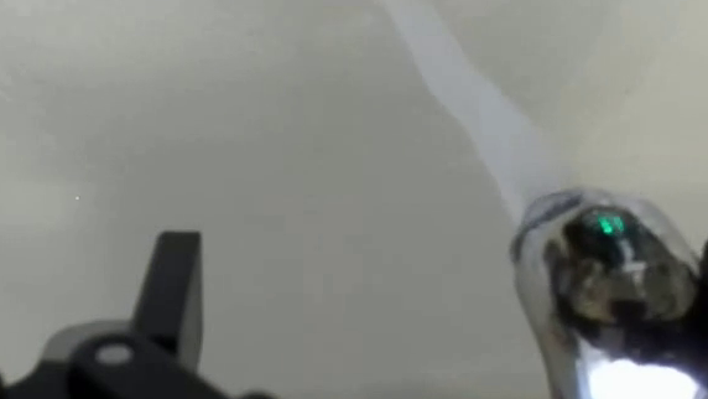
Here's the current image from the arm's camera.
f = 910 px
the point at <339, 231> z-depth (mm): 526
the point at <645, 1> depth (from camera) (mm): 537
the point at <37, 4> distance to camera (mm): 471
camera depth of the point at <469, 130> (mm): 549
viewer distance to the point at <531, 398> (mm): 452
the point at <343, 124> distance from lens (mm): 532
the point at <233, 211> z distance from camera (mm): 526
